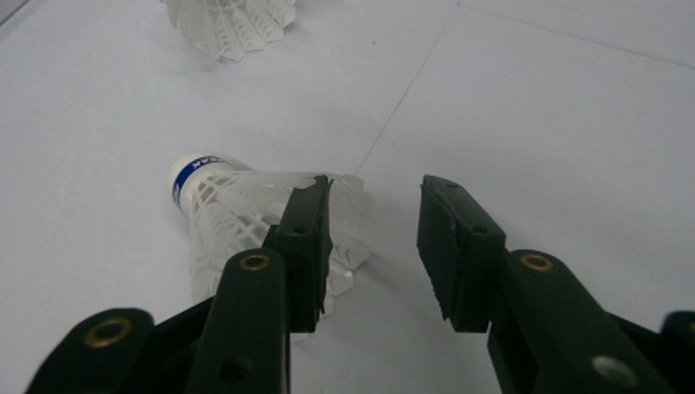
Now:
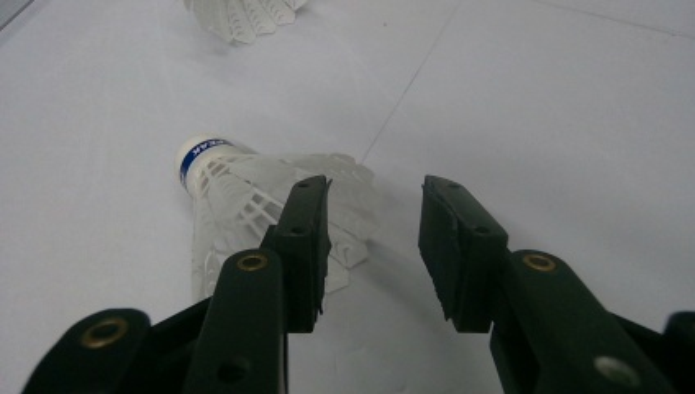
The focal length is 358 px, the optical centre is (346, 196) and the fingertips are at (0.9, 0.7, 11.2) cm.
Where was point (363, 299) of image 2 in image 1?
[364, 303]
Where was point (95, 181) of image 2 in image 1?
[82, 201]
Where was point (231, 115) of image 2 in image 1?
[220, 134]
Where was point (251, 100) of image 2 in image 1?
[240, 119]
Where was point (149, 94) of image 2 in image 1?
[136, 112]
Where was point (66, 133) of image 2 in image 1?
[50, 152]
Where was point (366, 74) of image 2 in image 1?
[355, 93]
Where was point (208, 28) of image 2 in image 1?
[196, 45]
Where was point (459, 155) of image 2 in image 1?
[453, 166]
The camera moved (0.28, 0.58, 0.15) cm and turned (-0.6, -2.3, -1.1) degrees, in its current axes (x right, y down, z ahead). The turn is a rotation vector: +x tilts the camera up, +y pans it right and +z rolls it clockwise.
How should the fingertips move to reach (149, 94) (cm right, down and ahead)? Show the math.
In image 1: (136, 112)
Lens distortion: small
Corrected for the turn = (136, 112) rotated by (0.6, 2.3, 1.1) degrees = (156, 106)
Shift in y = 106 - 94 = 12 px
Pixels from centre = 106 - 196 = -90 px
Depth = (focal length × move down - pixels from centre × move ahead) / shift = (358 × 0.58 - (-90) × 0.15) / 12 = (207.64 - (-13.5)) / 12 = 221.14 / 12 = 18.4 cm
Right of the camera = (x - centre x) × depth / focal length = (149 - 346) × 18.4 / 358 = -10.1 cm
Down from the camera = (y - centre y) × depth / focal length = (94 - 196) × 18.4 / 358 = -5.2 cm
Offset = (right, down, depth) - fingertips = (-10.1, -5.2, 18.4) - (0.9, 0.7, 11.2) = (-11.0, -5.9, 7.2) cm
Between the fingers? no
